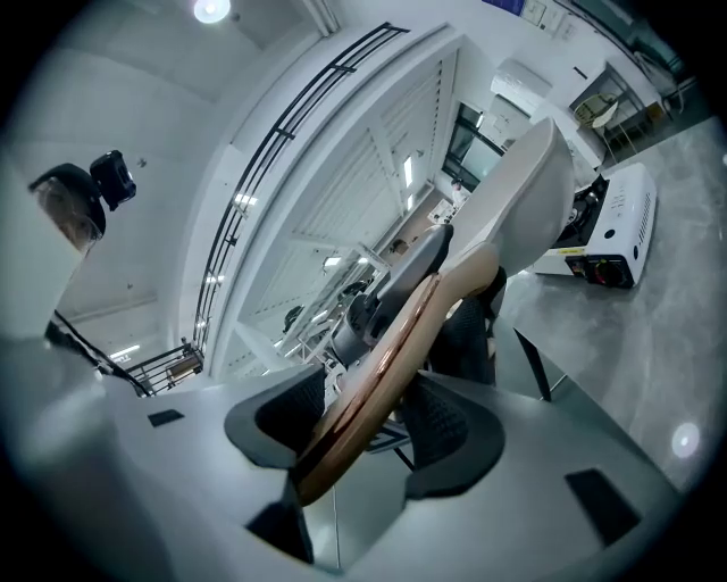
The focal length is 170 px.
Distance of the surface at (344, 233) from the lens? Round it. Say it as you would aloud.
Answer: Three hundred seventy-eight centimetres
Tell me the distance from the camera to the surface at (235, 291). Round it. Say it as you would aloud.
Answer: Two hundred four centimetres
Estimate how far from the lens the surface at (344, 200) is. Round it. Say it as you would aloud.
Answer: Two hundred seventy-six centimetres
